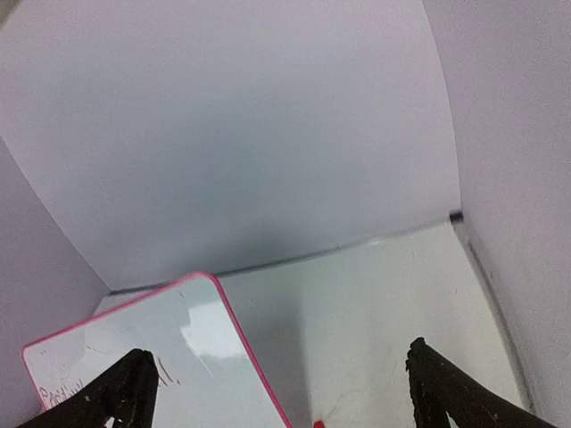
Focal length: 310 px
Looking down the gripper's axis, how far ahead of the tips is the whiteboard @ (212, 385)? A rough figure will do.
0.15 meters
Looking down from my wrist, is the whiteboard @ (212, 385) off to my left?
Yes
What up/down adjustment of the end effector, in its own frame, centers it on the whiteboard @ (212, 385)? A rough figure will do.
Down by 0.26 meters
